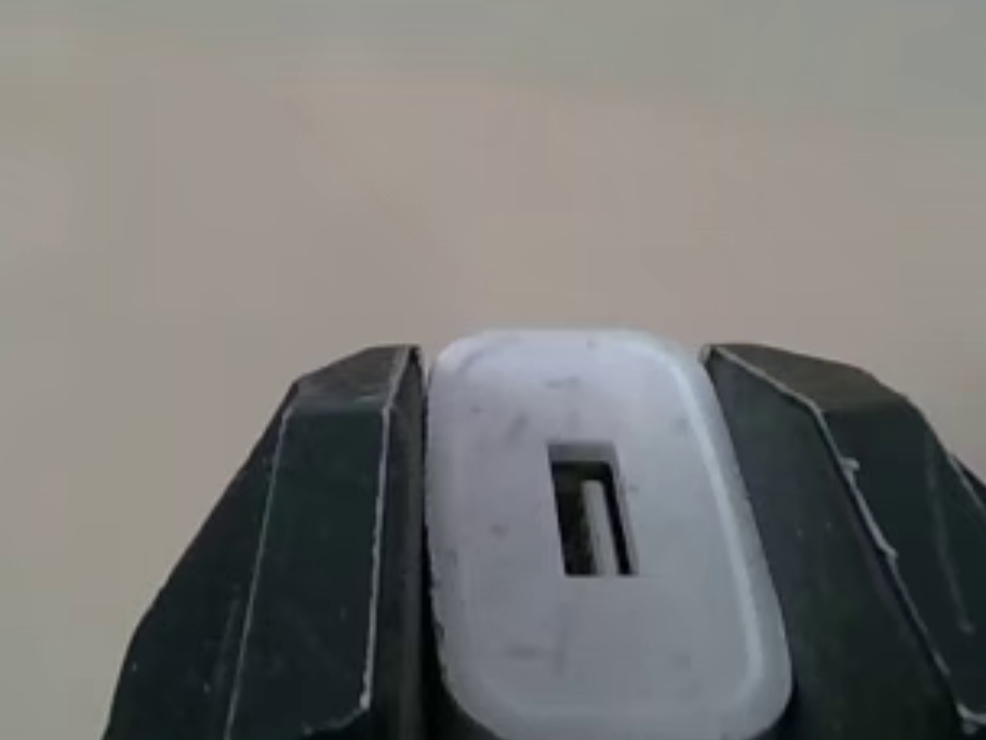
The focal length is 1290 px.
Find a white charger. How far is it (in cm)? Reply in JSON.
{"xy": [608, 637], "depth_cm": 7.6}
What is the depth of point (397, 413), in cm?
8.0
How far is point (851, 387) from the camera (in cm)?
8.2
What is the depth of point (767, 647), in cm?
7.6
